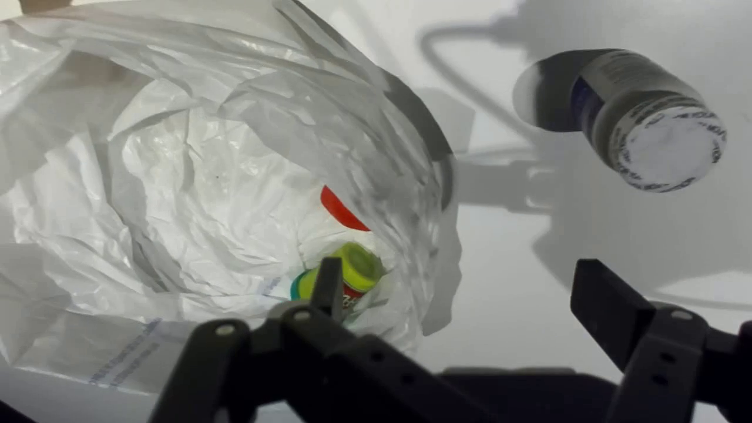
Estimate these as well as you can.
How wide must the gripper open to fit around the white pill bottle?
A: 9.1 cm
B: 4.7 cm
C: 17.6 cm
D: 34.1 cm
B: 4.7 cm

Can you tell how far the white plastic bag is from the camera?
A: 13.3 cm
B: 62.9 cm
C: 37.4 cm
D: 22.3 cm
C: 37.4 cm

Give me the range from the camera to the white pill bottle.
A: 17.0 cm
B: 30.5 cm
A: 17.0 cm

